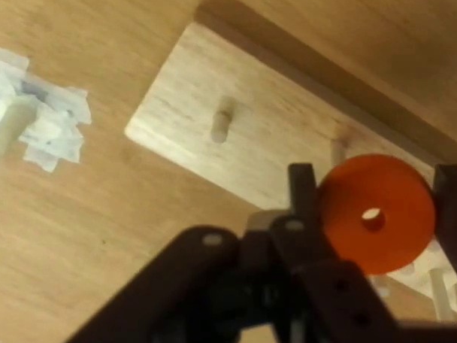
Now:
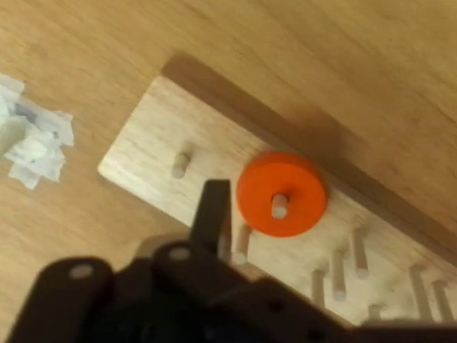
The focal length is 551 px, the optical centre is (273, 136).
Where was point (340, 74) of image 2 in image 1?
[396, 28]
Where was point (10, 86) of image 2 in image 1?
[13, 62]
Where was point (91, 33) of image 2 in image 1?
out of view
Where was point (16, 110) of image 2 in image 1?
[23, 89]
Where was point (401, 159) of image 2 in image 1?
out of view
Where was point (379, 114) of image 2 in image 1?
[440, 71]
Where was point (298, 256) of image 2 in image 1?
hidden
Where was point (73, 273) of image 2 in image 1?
on the gripper
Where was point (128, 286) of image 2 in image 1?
on the gripper
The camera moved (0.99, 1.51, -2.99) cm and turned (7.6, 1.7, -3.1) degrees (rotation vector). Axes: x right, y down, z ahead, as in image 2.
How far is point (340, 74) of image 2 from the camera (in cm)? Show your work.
Match in image 1: (396, 28)
Lens distortion: small
Corrected for the turn = (396, 28) rotated by (-7.6, -1.7, 3.1) degrees = (381, 109)
Disparity in x = 381 - 340 = 41 px
Pixels from centre = 381 - 273 = 108 px
Depth = (focal length * move right - pixels from centre * move ahead) / disparity = (551 * 0.99 - 108 * (-2.99)) / 41 = (545.49 - (-322.92)) / 41 = 868.41 / 41 = 21.2 cm
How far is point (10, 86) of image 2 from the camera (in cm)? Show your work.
Match in image 1: (13, 62)
Lens distortion: small
Corrected for the turn = (13, 62) rotated by (-7.6, -1.7, 3.1) degrees = (-2, 121)
Disparity in y = 121 - 86 = 35 px
Pixels from centre = 121 - 136 = -15 px
Depth = (focal length * move down - pixels from centre * move ahead) / disparity = (551 * 1.51 - (-15) * (-2.99)) / 35 = (832.01 - 44.85) / 35 = 787.16 / 35 = 22.5 cm
